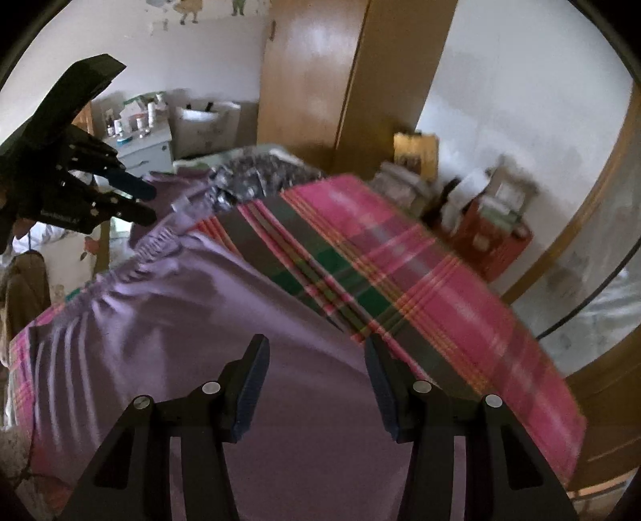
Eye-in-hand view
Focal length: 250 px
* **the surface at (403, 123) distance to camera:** 106.0 cm
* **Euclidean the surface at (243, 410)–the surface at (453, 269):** 37.9 cm
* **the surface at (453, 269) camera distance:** 35.9 cm
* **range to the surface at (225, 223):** 33.5 cm
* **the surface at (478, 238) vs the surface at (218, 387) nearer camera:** The surface at (218, 387)
